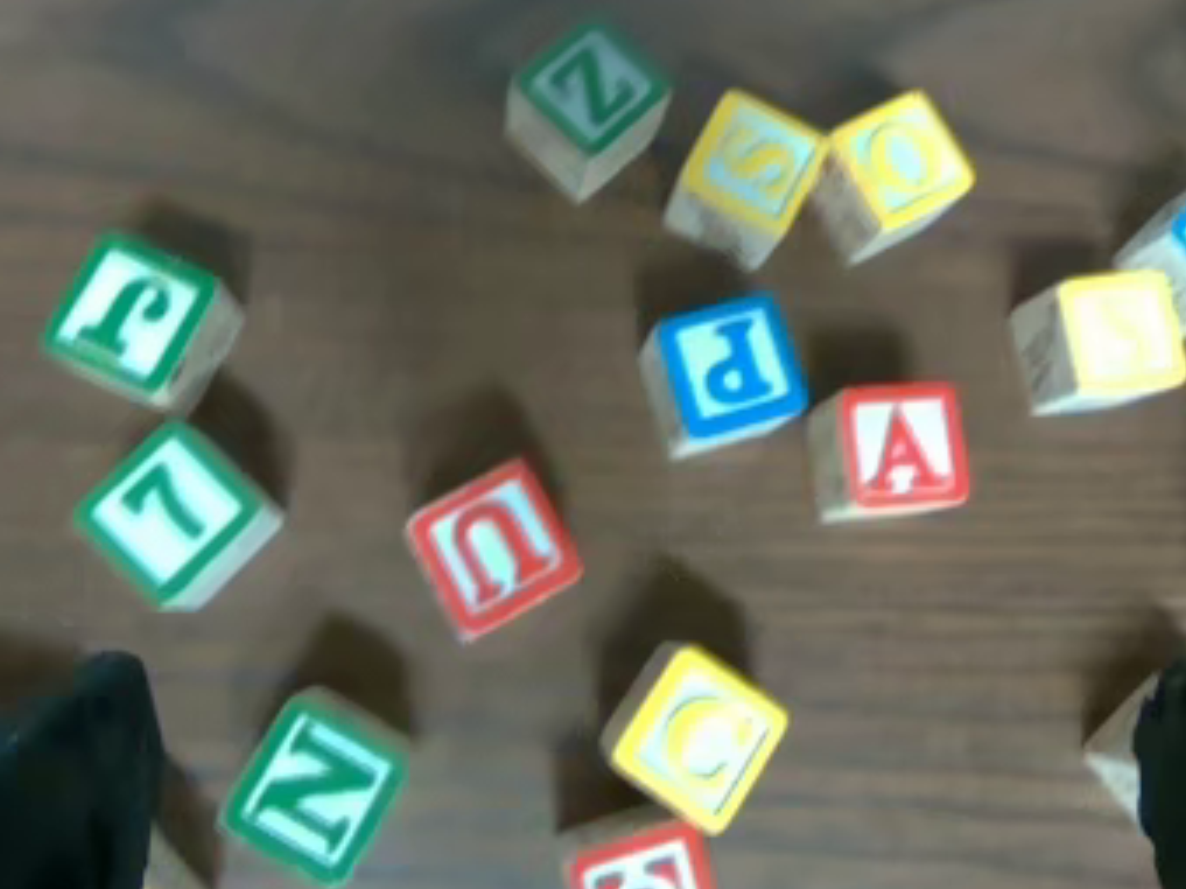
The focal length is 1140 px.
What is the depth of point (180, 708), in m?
0.26
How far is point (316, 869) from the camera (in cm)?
23.2
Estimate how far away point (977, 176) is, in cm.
32.7
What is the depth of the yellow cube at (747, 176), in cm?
29.6
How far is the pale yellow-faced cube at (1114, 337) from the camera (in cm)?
28.3
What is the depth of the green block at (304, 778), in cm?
23.4
